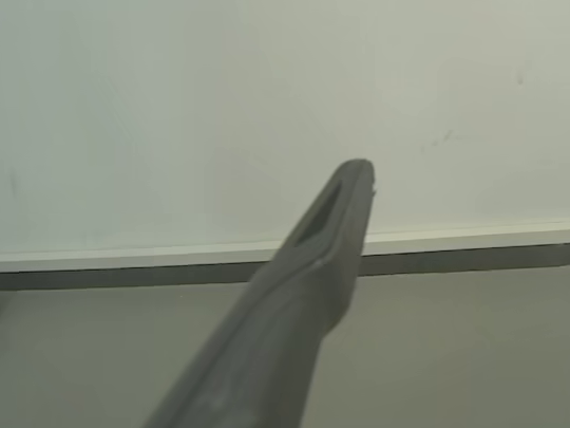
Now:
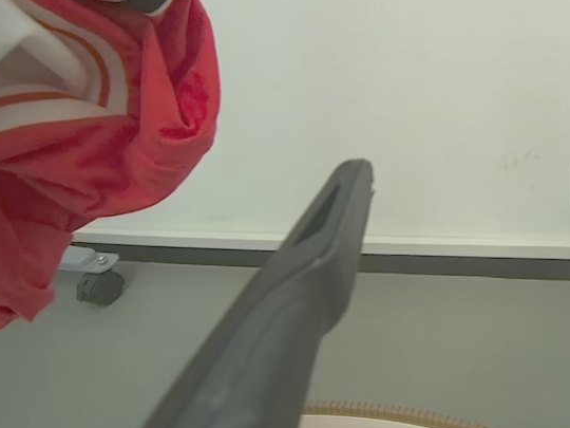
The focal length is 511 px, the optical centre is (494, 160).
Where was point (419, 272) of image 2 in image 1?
hidden
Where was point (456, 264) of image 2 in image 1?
[378, 264]
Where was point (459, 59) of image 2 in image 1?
[353, 27]
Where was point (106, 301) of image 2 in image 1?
out of view
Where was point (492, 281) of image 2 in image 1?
[420, 279]
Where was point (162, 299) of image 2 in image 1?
[35, 334]
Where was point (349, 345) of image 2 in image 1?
hidden
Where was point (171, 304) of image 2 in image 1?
[46, 339]
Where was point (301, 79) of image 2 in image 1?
[163, 63]
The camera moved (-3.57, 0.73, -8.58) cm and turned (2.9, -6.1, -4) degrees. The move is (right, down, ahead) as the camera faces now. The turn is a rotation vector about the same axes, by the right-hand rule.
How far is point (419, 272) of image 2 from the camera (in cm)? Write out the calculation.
Match in image 1: hidden, so can't triangulate
Depth by eye ≈ 79.3 cm
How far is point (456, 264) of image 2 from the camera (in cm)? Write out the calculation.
Match in image 1: (378, 264)
Lens distortion: small
Corrected for the turn = (378, 264) rotated by (-2.9, 6.1, 4) degrees = (425, 283)
Shift in x = 425 - 456 = -31 px
Pixels from centre = 425 - 494 = -69 px
Depth = (focal length · move right - pixels from centre · move ahead) / shift = (511 · (-3.57) - (-69) · (-8.58)) / (-31) = (-1824.27 - 592.02) / (-31) = -2416.29 / (-31) = 77.9 cm
